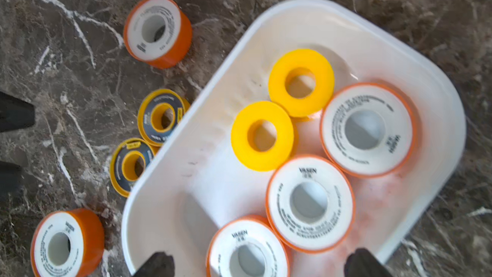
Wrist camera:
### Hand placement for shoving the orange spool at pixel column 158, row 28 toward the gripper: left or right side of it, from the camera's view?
left

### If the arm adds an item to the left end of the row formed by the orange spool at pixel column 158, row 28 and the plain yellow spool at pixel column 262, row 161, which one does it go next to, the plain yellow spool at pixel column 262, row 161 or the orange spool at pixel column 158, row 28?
the orange spool

